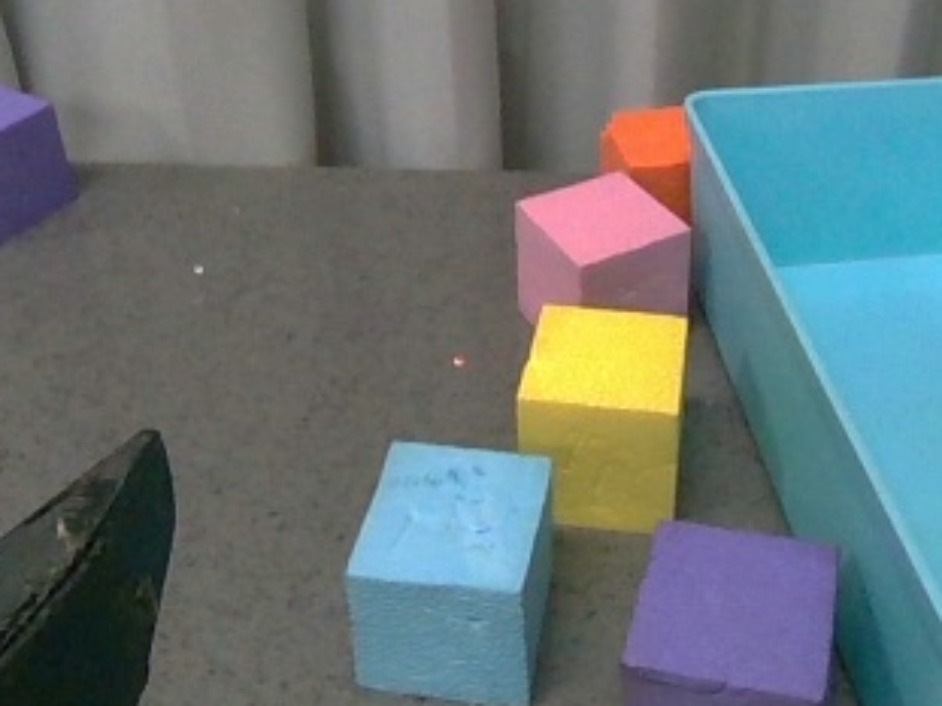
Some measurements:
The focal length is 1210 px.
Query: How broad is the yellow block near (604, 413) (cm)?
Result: Probably around 6.1 cm.
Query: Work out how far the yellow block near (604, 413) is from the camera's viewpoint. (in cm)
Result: About 43.2 cm from the camera.
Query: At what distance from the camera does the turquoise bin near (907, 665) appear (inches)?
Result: About 13.4 in from the camera.
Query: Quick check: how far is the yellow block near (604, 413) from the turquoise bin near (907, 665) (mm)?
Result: My estimate is 134 mm.
